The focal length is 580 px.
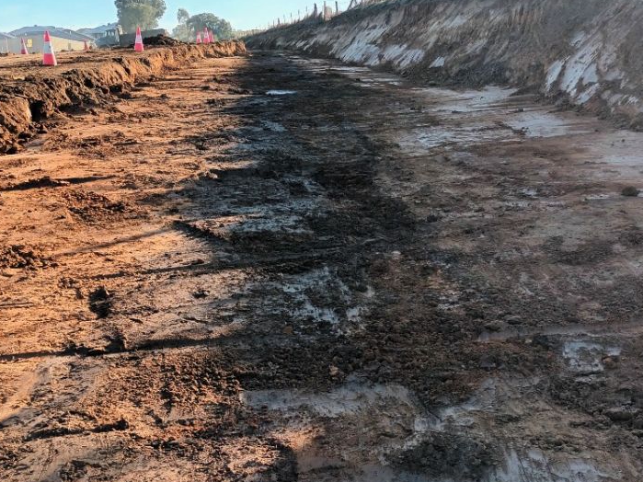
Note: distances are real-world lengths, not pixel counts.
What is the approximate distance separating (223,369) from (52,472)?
3.49ft

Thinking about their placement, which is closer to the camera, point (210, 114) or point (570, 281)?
point (570, 281)

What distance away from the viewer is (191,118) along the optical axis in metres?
10.8

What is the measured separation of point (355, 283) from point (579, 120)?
678 cm

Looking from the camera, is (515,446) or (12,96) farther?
(12,96)

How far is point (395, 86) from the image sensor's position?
51.1ft

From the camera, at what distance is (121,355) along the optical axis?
3.41 m

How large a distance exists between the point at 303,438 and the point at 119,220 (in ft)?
11.6

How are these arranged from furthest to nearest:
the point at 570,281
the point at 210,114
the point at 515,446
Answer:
the point at 210,114
the point at 570,281
the point at 515,446

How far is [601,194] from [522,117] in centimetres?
453

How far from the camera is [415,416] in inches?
117

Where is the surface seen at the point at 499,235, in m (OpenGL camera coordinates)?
(1.53, 0.04, -5.20)

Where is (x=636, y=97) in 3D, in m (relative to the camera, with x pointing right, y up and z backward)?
(4.74, 2.17, -9.26)

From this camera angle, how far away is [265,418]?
2.94 meters

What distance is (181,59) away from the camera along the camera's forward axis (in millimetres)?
22948

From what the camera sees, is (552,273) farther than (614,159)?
No

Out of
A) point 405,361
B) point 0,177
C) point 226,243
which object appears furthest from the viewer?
point 0,177

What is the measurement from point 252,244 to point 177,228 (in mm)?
824

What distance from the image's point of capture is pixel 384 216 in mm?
5769

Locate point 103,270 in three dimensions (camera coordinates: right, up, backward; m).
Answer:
(-1.73, -0.24, -4.49)

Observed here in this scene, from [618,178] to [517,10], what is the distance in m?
10.8

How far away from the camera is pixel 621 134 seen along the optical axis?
8.41 metres

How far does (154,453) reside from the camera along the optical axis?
2669 mm
